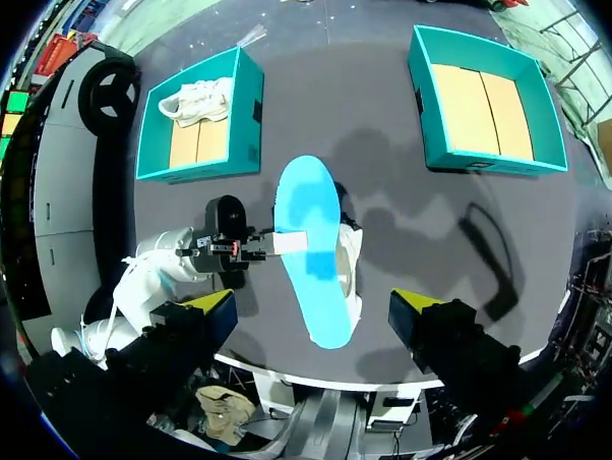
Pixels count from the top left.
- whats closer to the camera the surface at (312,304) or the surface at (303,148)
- the surface at (312,304)
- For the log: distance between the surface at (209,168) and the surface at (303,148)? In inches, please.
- 8.8 in
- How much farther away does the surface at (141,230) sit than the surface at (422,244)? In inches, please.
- 10.6 in
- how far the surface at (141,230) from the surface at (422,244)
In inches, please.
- 38.3 in
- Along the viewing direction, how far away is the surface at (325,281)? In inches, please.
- 10.1 in
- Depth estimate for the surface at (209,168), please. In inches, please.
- 17.4 in
